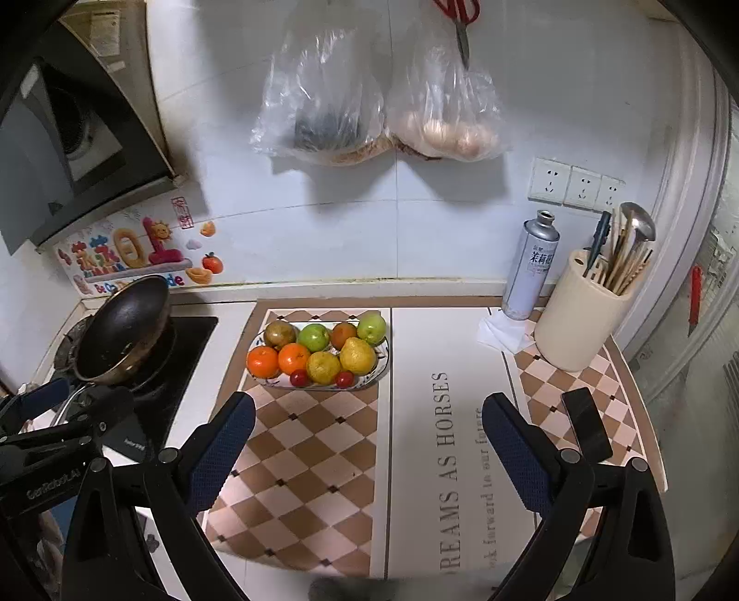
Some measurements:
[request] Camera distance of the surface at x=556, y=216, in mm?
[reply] 489 mm
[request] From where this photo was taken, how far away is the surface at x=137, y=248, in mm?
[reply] 585 mm
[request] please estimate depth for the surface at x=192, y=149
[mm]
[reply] 419 mm
